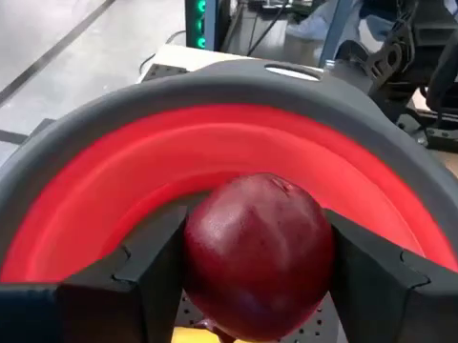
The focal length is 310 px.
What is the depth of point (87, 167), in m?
0.152
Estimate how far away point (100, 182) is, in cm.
15.8
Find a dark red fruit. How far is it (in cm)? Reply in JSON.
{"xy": [259, 248], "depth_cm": 7.9}
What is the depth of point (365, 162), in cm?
16.6
